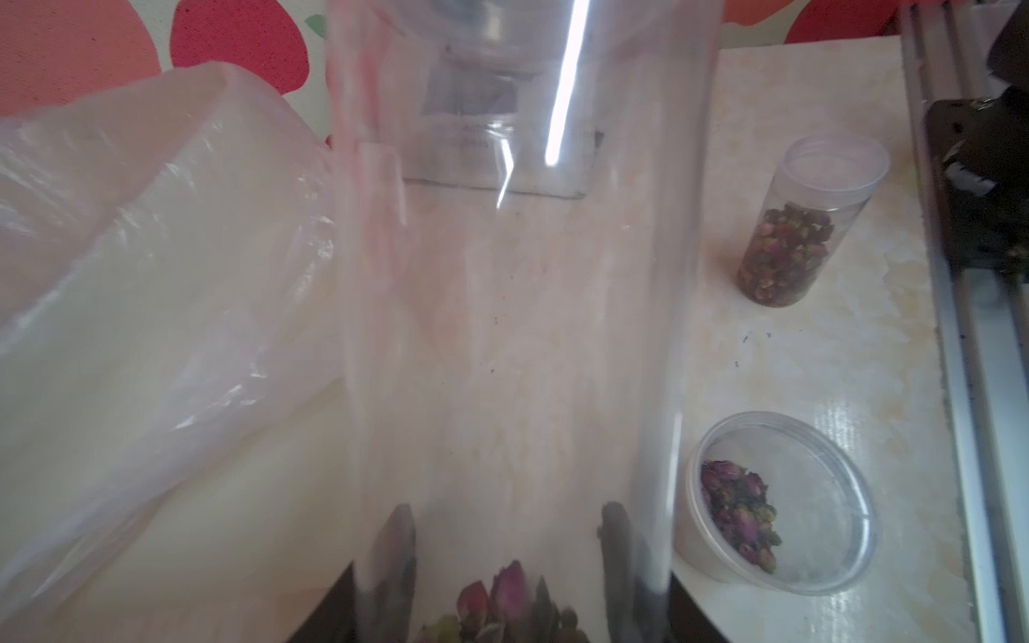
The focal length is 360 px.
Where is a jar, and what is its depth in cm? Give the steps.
Pixel: (830, 170)
Endpoints: (768, 190), (841, 239)
Span in pixels = √((841 - 768)² + (239 - 190)²) = 88 px
Physical span ≈ 5.9 cm
Distance = focal length × physical span / span in pixels = 360 × 5.9 / 88 = 24.1 cm
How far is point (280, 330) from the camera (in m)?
0.126
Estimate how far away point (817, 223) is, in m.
0.243
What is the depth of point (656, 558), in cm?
24.3
